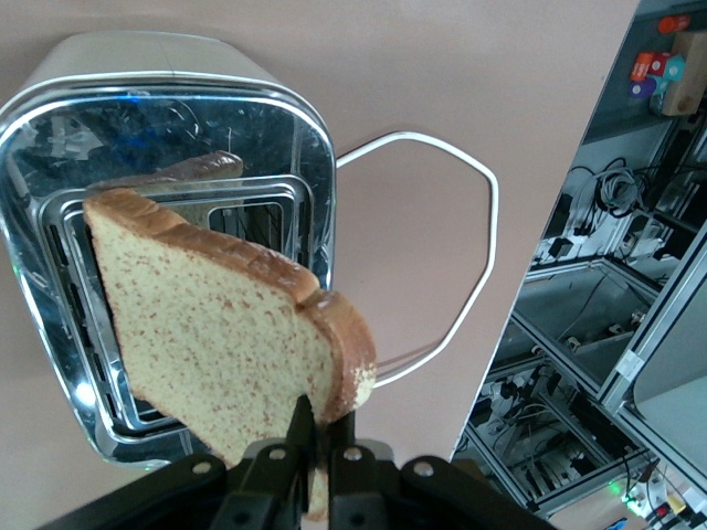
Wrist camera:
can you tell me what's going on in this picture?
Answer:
a black gripper is holding a slice of bread over a shiny toaster on a table, with metal frames and cables off to the side.
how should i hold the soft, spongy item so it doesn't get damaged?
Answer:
grip the bread lightly near its crust so you don't squash or tear it.
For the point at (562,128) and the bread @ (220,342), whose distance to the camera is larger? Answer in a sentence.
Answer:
I'd go with the point at (562,128).
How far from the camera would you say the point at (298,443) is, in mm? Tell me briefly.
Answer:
125 mm, roughly.
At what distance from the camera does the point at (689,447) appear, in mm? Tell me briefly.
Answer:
Roughly 1089 mm.
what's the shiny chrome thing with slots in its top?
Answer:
a toaster
